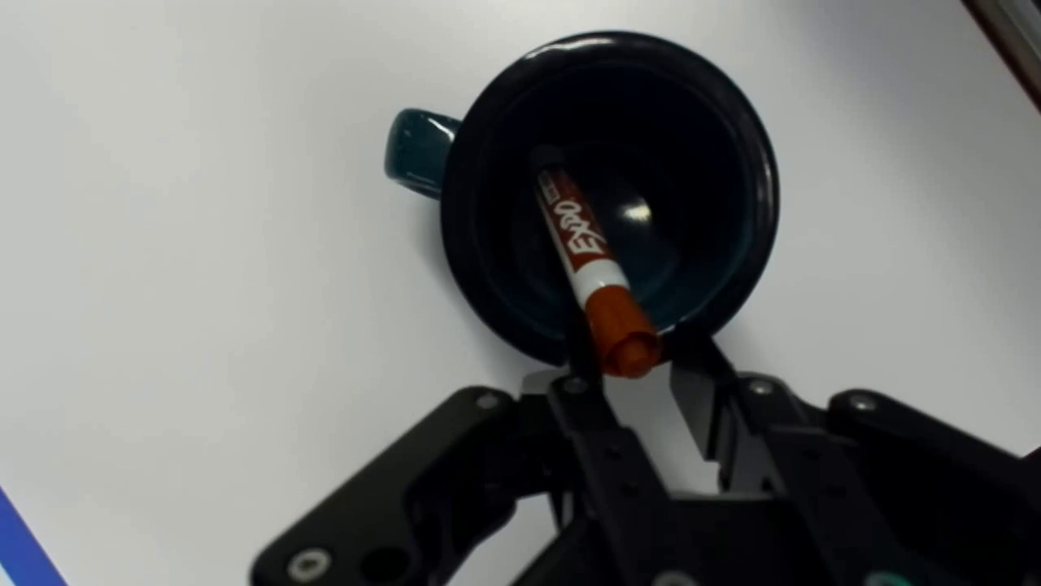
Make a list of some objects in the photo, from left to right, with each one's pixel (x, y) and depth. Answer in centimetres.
1. orange expo marker: [627, 344], 16.2 cm
2. dark teal mug: [677, 168], 22.8 cm

